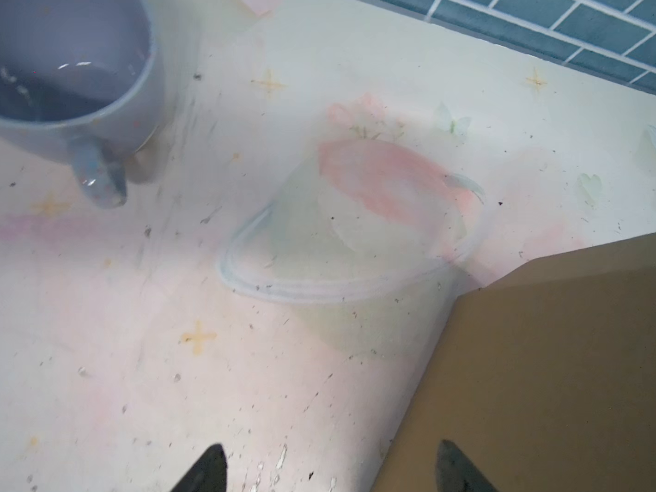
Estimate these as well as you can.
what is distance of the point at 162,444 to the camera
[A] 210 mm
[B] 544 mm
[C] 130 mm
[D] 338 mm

[A] 210 mm

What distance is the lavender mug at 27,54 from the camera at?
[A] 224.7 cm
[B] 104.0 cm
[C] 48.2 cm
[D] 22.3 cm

[D] 22.3 cm

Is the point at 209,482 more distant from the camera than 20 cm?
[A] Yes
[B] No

[B] No

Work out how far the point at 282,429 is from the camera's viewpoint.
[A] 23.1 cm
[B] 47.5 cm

[A] 23.1 cm

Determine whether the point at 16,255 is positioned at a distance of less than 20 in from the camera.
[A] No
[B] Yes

[B] Yes

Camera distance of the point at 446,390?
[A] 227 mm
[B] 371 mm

[A] 227 mm

